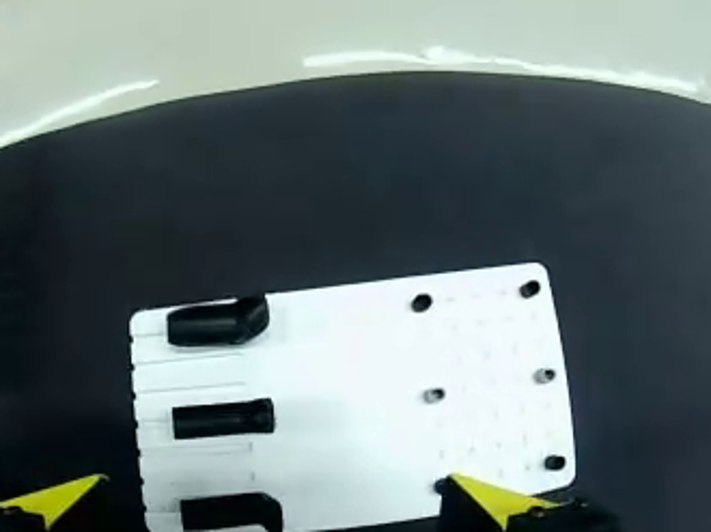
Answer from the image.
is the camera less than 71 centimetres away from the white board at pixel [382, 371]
yes
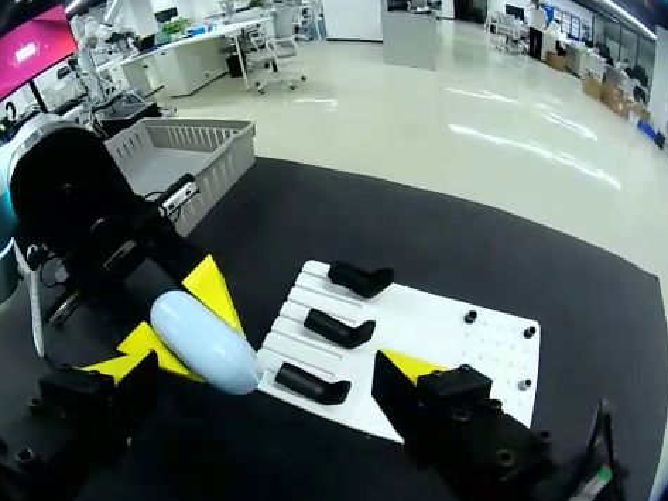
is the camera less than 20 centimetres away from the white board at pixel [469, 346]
no
